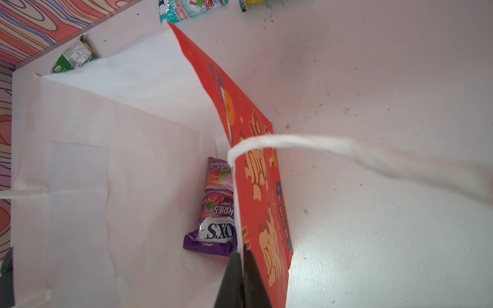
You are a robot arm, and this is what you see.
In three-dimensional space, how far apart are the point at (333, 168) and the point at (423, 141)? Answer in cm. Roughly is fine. 13
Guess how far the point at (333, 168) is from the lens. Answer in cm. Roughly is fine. 32
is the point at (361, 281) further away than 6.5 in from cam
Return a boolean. true
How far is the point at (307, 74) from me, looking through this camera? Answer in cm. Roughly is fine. 34
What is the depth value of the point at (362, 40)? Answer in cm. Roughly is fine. 33
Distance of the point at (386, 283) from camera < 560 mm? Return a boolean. true
